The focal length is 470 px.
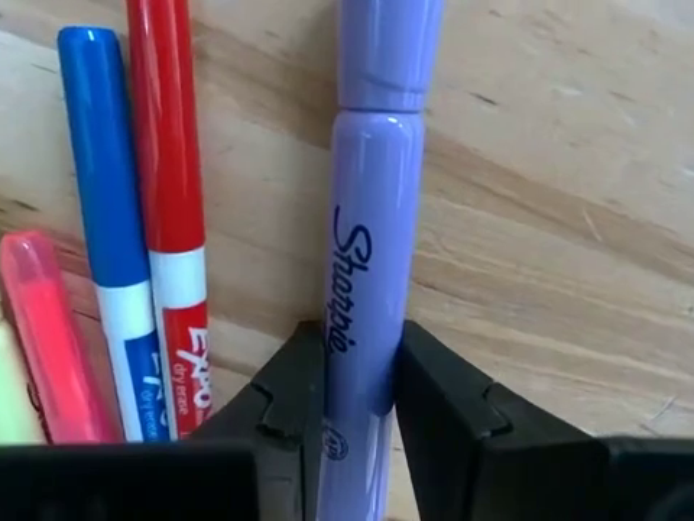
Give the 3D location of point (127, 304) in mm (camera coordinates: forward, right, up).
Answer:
(88, -43, -9)

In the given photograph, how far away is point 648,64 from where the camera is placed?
9.5cm

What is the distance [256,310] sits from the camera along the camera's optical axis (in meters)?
0.103

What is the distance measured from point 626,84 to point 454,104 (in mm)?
35

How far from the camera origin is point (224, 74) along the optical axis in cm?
8.5

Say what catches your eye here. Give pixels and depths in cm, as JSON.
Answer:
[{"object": "lavender Sharpie", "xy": [367, 261], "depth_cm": 8.4}]

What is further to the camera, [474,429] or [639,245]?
[639,245]

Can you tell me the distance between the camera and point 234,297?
0.101m

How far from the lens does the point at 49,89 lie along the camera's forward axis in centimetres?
8.2

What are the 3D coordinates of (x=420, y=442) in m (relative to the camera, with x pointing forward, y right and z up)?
(0.082, 0.012, -0.031)

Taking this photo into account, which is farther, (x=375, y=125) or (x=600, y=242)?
(x=600, y=242)

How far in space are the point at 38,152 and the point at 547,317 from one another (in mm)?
115

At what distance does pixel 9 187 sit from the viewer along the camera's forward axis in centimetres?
8.7

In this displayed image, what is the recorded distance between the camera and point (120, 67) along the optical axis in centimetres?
7.8

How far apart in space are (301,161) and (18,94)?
5.4 centimetres

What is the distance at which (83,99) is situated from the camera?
0.246 feet

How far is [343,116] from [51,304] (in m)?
0.069

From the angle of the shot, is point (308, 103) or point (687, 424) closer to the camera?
point (308, 103)
